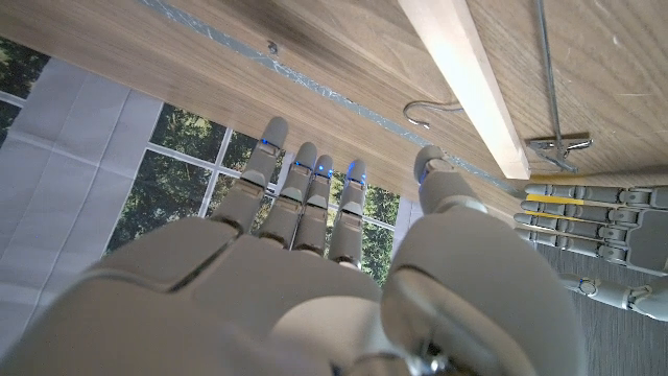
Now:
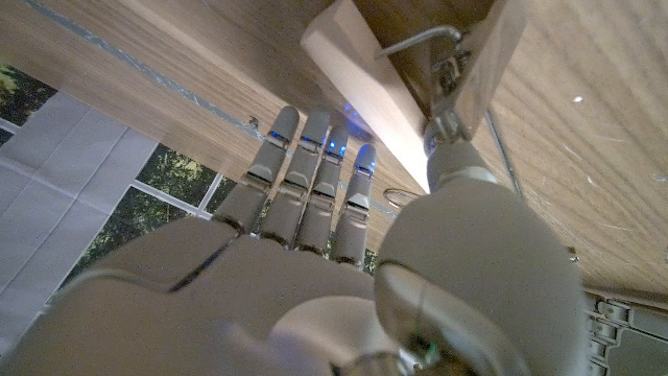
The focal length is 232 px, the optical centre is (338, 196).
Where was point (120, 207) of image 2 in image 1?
[142, 170]
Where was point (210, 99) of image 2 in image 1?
[225, 28]
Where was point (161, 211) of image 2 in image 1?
[181, 170]
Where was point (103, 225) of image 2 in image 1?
[130, 189]
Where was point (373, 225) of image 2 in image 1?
[389, 156]
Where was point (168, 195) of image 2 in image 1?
[184, 155]
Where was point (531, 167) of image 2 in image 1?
[558, 39]
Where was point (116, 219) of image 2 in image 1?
[141, 183]
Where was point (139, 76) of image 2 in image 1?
[146, 15]
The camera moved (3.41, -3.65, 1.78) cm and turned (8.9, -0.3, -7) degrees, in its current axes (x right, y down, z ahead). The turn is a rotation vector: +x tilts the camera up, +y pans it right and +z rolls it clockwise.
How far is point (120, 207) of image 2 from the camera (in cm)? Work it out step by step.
In image 1: (142, 170)
Lens distortion: small
With the camera's turn undone = (142, 170) rotated by (-8.9, 0.3, 7) degrees = (149, 183)
Shift in x = 149 - 120 = 29 px
Pixels from centre = 149 - 338 = -189 px
Depth = (focal length · move right - pixels from centre · move ahead) / shift = (232 · 3.41 - (-189) · 1.78) / 29 = (791.12 - (-336.42)) / 29 = 1127.54 / 29 = 38.9 cm
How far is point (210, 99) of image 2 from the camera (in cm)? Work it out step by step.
In image 1: (225, 28)
Lens distortion: small, but non-square pixels can throw off triangulation
Estimated depth ≈ 22.3 cm
